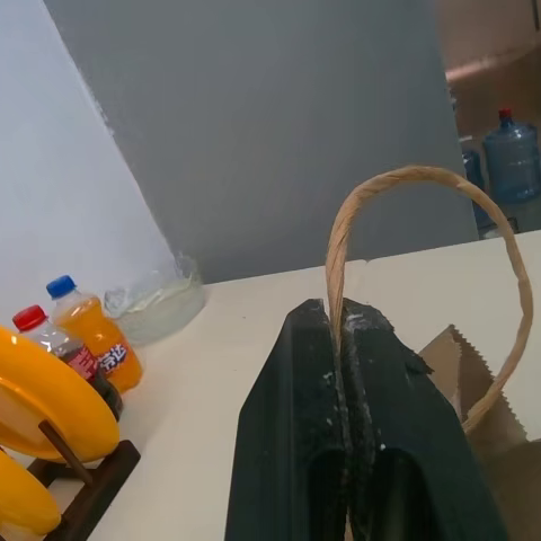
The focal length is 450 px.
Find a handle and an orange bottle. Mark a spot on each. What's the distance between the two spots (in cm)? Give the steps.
Handle: at (334, 282), depth ≈ 9.2 cm
Orange bottle: at (79, 310), depth ≈ 49.2 cm
Difference across the image ≈ 24.9 cm
Depth difference = 49.2 - 9.2 = 40.0 cm
Total distance = √(difference across the image² + depth difference²) = √(24.9² + 40.0²) = 47.1 cm
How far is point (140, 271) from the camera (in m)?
0.775
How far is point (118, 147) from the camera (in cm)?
76.6
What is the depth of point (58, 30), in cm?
69.5
